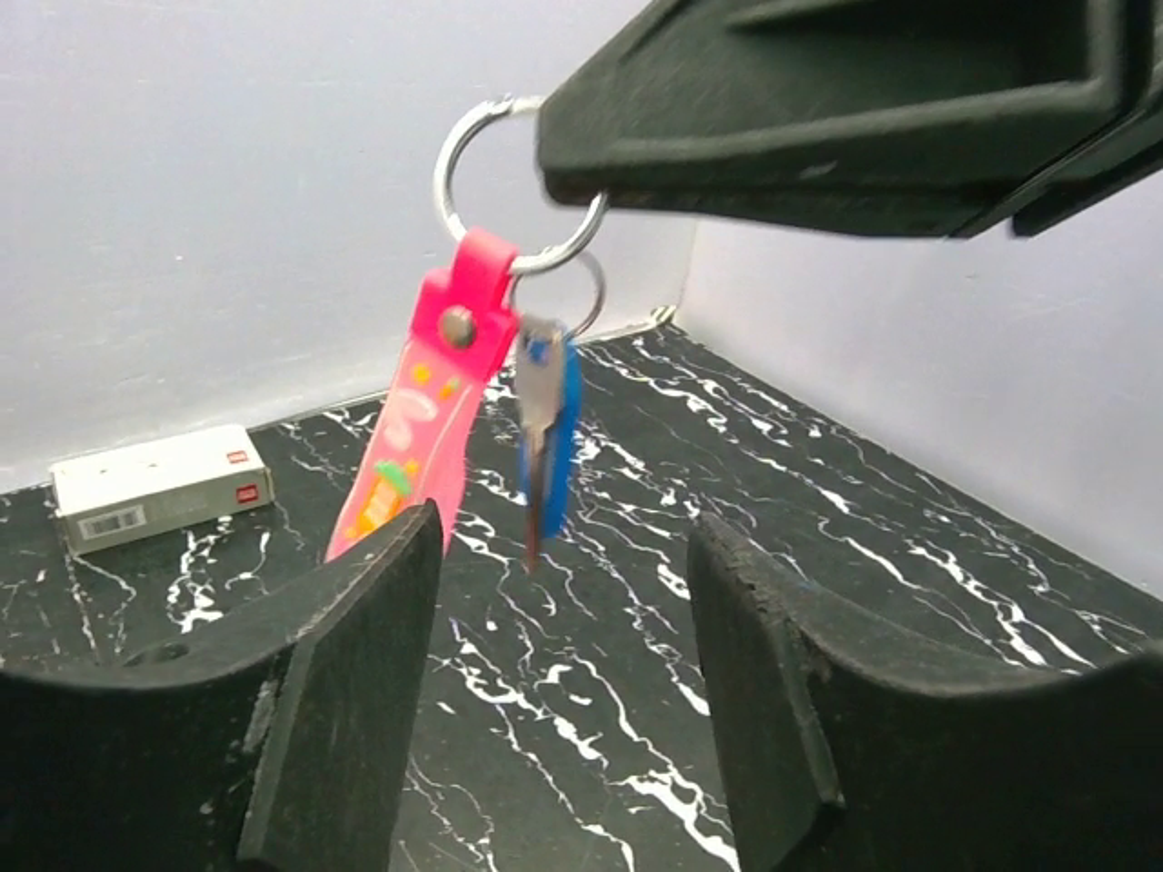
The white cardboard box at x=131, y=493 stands 3.5 cm high.
